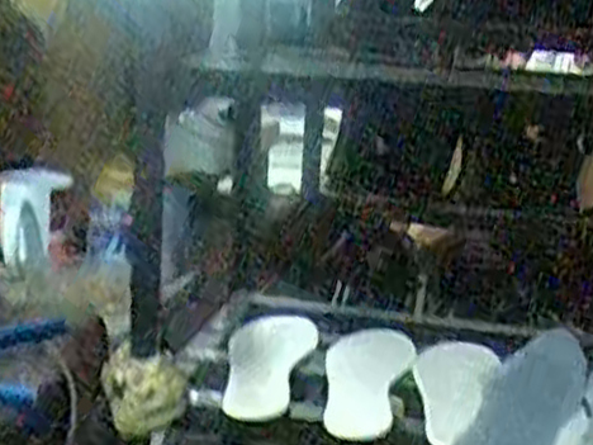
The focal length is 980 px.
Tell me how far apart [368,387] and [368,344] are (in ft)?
0.331

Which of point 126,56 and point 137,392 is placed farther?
point 126,56

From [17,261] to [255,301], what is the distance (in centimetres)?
23.3

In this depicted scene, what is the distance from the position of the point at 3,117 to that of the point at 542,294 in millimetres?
638

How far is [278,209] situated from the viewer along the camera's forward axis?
1.141 meters

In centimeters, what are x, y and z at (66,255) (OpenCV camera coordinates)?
(-23.0, 3.3, 100.3)

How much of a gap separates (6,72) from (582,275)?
25.38 inches

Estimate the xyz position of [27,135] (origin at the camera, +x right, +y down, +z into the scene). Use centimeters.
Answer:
(-26.6, -8.7, 99.2)

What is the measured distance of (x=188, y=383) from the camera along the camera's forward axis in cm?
78.6

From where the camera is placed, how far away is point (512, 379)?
81.0cm

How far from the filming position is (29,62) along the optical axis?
94.6 centimetres

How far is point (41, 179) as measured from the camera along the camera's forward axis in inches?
38.86

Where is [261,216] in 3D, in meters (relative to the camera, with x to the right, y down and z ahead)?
(-0.038, -0.007, 1.074)

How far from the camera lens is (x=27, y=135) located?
3.255 ft

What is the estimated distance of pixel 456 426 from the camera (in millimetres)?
738

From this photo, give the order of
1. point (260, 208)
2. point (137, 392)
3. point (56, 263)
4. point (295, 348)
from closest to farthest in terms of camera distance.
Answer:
point (137, 392), point (295, 348), point (56, 263), point (260, 208)

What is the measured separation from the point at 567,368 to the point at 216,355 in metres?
0.304

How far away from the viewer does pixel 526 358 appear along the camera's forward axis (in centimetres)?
84.5

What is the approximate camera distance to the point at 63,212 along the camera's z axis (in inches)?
39.49

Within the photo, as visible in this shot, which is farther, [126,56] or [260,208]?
[260,208]

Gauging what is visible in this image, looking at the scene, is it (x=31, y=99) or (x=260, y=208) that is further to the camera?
(x=260, y=208)

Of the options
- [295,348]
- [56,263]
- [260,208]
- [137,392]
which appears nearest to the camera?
[137,392]

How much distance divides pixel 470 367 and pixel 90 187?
42.5 centimetres
